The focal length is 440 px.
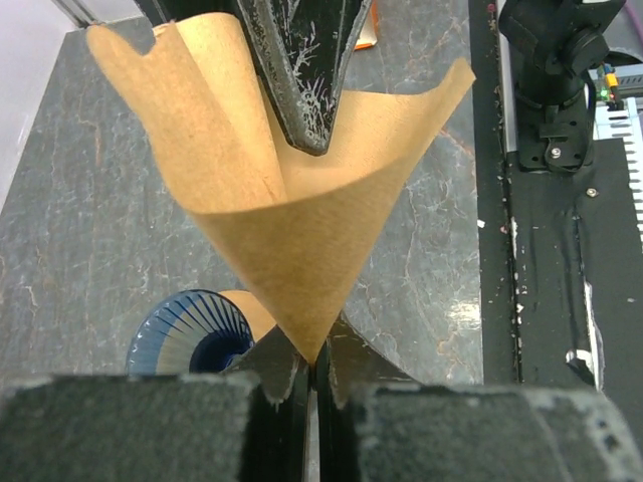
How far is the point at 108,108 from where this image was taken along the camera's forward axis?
687mm

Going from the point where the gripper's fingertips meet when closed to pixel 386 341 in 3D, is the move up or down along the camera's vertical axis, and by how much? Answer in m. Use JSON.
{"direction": "down", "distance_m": 0.084}

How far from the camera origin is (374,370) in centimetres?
7.9

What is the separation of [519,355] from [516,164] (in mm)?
203

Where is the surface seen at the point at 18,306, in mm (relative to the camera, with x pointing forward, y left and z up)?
(595, 420, -91)

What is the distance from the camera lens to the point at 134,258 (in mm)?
568

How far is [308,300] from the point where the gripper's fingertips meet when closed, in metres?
0.06

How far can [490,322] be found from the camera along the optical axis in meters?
0.43

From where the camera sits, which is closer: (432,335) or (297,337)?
(297,337)

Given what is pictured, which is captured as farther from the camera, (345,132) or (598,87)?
(598,87)

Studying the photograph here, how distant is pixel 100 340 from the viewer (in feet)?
1.76

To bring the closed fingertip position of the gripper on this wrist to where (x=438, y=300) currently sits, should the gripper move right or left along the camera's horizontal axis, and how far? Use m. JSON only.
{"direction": "right", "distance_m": 0.121}

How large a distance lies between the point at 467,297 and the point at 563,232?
0.374 ft

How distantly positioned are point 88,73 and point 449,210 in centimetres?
64.6

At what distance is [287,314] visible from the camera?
0.301 feet

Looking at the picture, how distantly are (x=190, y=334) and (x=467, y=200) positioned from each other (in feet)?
1.03

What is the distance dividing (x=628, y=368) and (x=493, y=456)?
0.44m

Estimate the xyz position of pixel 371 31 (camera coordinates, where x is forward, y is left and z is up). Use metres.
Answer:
(0.578, -0.066, 0.280)

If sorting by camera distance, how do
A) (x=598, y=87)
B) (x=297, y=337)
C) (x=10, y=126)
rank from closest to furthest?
(x=297, y=337) < (x=598, y=87) < (x=10, y=126)

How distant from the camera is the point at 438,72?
1.764ft

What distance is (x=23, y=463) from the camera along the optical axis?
0.03 m

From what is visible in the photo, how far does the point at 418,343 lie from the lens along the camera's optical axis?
43.3 centimetres

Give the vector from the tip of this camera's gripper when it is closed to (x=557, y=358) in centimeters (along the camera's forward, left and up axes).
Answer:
(24.3, -21.6, -8.8)

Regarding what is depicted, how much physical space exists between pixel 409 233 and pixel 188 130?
15.59 inches

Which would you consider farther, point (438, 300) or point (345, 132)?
point (438, 300)

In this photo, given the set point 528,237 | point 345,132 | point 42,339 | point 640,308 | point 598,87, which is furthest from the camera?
point 42,339

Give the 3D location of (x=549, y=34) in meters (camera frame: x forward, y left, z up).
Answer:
(0.365, -0.193, 0.175)
